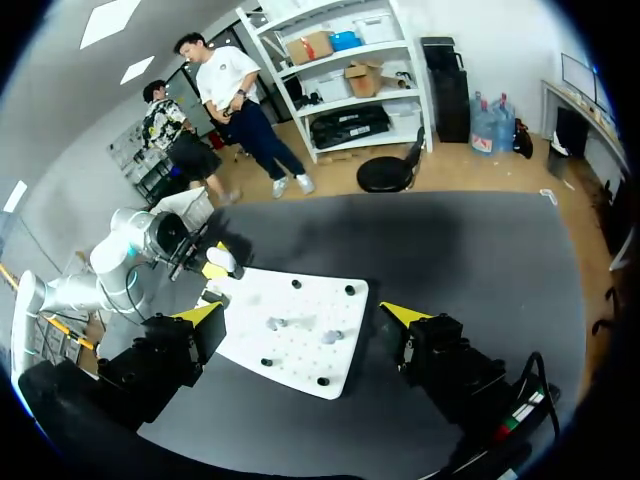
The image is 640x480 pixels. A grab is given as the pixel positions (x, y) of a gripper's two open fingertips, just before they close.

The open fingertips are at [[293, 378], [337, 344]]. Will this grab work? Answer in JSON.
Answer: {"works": false, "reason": "finger_hits_object"}

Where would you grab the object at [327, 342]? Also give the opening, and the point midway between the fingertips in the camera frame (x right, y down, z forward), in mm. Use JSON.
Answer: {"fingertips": [[321, 331], [345, 343]], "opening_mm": 36, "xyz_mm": [29, 124, 230]}

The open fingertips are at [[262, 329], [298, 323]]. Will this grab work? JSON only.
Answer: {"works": true}

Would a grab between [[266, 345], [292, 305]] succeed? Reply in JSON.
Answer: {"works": true}

